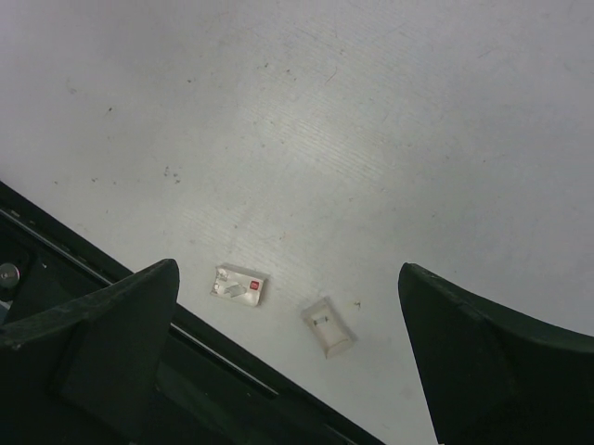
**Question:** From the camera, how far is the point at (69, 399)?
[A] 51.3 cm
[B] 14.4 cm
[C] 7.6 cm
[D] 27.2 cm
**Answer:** C

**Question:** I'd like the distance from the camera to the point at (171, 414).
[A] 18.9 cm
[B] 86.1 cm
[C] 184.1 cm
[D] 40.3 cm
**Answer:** D

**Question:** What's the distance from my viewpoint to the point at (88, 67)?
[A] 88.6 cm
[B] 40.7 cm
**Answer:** B

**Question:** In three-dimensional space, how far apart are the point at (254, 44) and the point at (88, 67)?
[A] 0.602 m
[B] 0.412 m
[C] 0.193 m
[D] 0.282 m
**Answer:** C

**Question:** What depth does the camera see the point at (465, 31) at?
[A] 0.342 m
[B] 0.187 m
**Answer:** A

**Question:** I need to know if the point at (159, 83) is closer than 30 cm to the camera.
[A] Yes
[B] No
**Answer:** B

